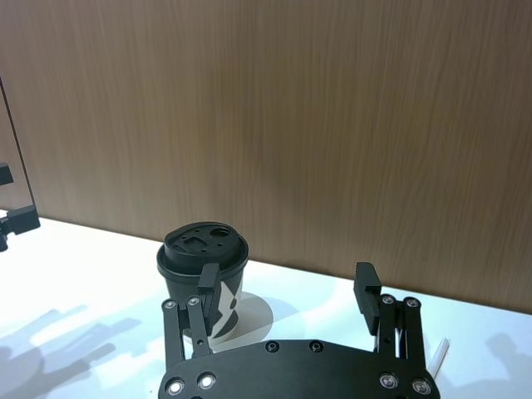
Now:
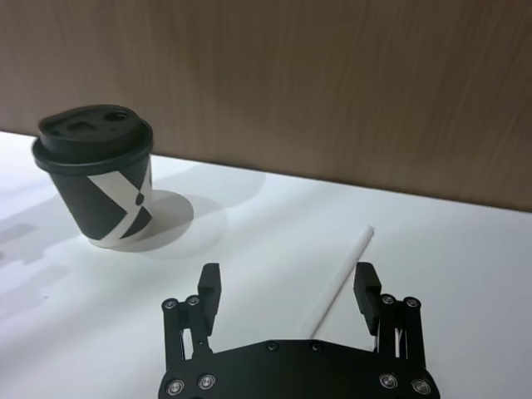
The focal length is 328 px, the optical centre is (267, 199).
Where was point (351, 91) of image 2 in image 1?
[415, 209]
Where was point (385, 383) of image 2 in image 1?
on the gripper
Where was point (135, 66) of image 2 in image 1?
[227, 186]
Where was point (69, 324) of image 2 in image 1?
out of view
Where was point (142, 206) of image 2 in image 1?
[234, 309]
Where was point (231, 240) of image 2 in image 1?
hidden
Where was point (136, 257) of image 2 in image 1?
hidden
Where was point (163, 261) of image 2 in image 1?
hidden
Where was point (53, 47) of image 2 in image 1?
[165, 171]
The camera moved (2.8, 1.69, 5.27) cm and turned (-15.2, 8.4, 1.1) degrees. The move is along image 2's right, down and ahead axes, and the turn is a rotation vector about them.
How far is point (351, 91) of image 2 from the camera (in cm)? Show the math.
Match in image 1: (415, 209)
Lens distortion: small
With the camera's turn undone = (415, 209) rotated by (15.2, -8.4, -1.1) degrees = (363, 120)
Shift in y = 120 − 91 = 29 px
Pixels from centre = 120 − 199 = -79 px
Depth = (focal length × move down − pixels from centre × move ahead) / shift = (328 × 1.69 − (-79) × 5.27) / 29 = (554.32 − (-416.33)) / 29 = 970.65 / 29 = 33.5 cm
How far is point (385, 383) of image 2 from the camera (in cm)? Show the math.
Match in image 1: it moves with the camera, so can't triangulate
Depth by eye ≈ 9.9 cm
